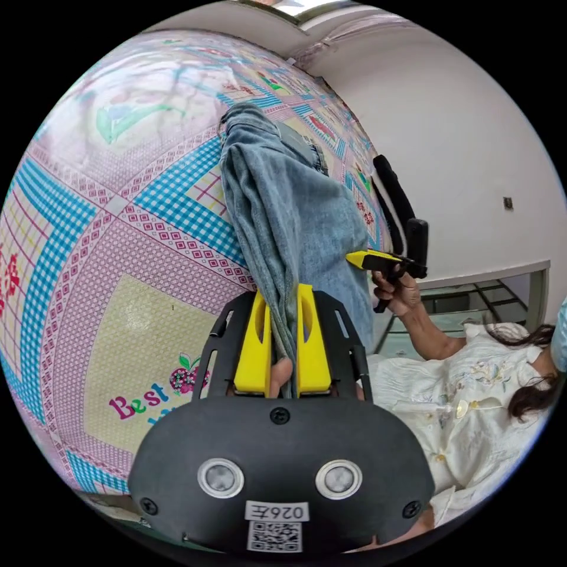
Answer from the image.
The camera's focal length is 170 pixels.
**Depth-wise, which is further back, the point at 194,267 or the point at 370,218?
Options: the point at 194,267 | the point at 370,218**
the point at 370,218

**How far into the scene is the point at 420,184, counting from the camera?
Options: 225.6 cm | 137.0 cm | 83.2 cm**
83.2 cm

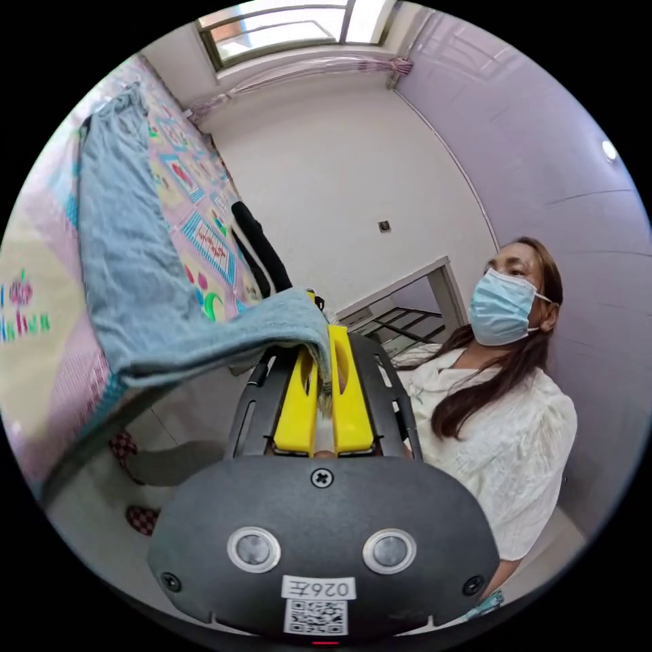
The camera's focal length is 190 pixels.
**Depth-wise, which is further back, the point at 404,240 or the point at 386,437?
Options: the point at 386,437 | the point at 404,240**
the point at 404,240

**How far into the scene is the point at 426,192, counting from the camera?
Options: 258.6 cm | 460.8 cm | 81.4 cm | 145.1 cm**
145.1 cm

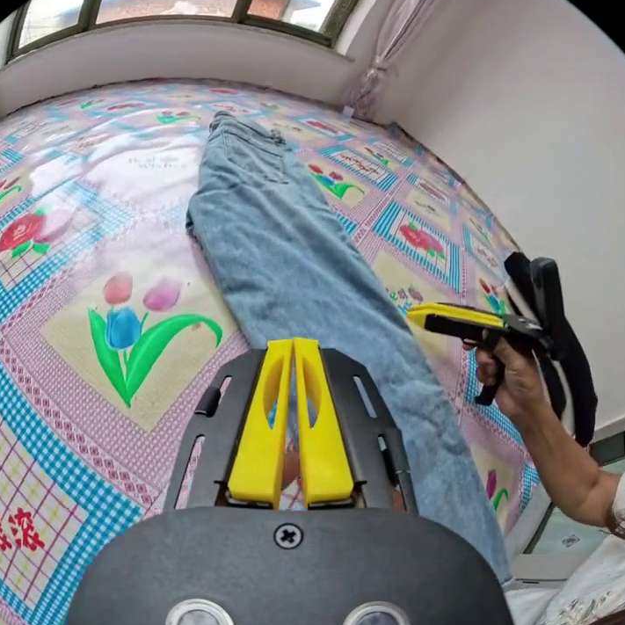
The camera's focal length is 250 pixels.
**Depth-wise, which is further back, the point at 419,163 or the point at 197,223?
Options: the point at 419,163 | the point at 197,223**
the point at 419,163

**How far into the scene is the point at 215,152, counting from the camera?
Options: 83.1 cm | 41.1 cm**
41.1 cm

